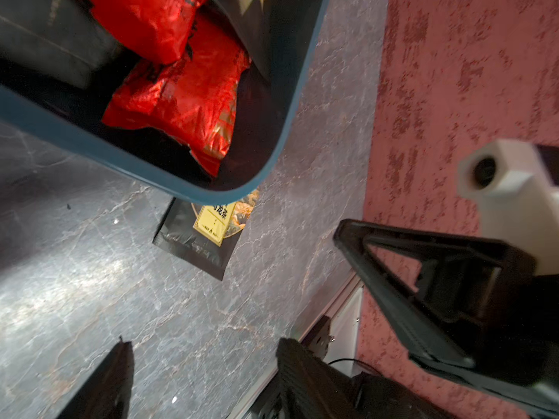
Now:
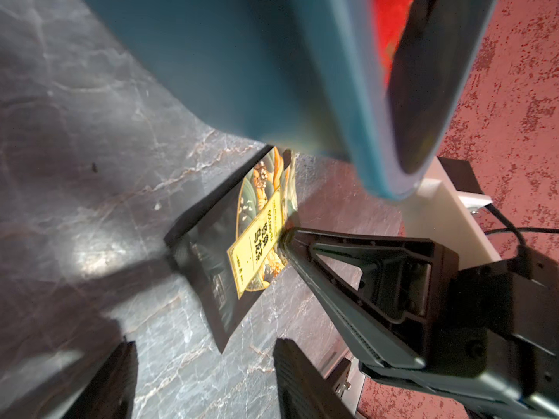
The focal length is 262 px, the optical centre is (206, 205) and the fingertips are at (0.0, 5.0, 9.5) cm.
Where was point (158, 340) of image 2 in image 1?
[134, 309]
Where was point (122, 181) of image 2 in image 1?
[88, 210]
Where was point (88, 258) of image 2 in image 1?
[74, 260]
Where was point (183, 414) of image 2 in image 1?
[166, 362]
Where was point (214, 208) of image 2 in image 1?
[171, 209]
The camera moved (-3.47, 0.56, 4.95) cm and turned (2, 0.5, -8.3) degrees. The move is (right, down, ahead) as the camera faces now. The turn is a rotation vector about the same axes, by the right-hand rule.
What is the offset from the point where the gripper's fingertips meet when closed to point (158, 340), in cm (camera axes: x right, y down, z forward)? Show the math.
In image 1: (134, 309)
Lens distortion: small
Corrected for the turn = (134, 309) rotated by (-2, -0.5, 8.3) degrees = (115, 308)
Disparity in x = 115 − 158 = -43 px
Pixels from centre = 115 − 206 = -91 px
Depth = (focal length × move right − pixels from centre × move ahead) / disparity = (262 × (-3.47) − (-91) × 4.95) / (-43) = (-909.14 − (-450.45)) / (-43) = -458.69 / (-43) = 10.7 cm
Right of the camera ≈ -2.0 cm
Down from the camera ≈ 5.2 cm
Offset = (right, down, depth) − fingertips = (-2.0, 5.2, 10.7) − (0.0, 5.0, 9.5) = (-2.0, 0.2, 1.2) cm
Would closing now pinch that exact spot? maybe
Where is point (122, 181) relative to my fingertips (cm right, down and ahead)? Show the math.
In image 1: (88, 210)
Lens distortion: small
Corrected for the turn = (88, 210) rotated by (-2, -0.5, 8.3) degrees = (85, 202)
Disparity in x = 85 − 122 = -37 px
Pixels from centre = 85 − 206 = -121 px
Depth = (focal length × move right − pixels from centre × move ahead) / disparity = (262 × (-3.47) − (-121) × 4.95) / (-37) = (-909.14 − (-598.95)) / (-37) = -310.19 / (-37) = 8.4 cm
Right of the camera = (x − centre x) × depth / focal length = (122 − 206) × 8.4 / 262 = -2.7 cm
Down from the camera = (y − centre y) × depth / focal length = (181 − 205) × 8.4 / 262 = -0.8 cm
Offset = (right, down, depth) − fingertips = (-2.7, -0.8, 8.4) − (0.0, 5.0, 9.5) = (-2.7, -5.8, -1.1) cm
Would closing now pinch that exact spot? no
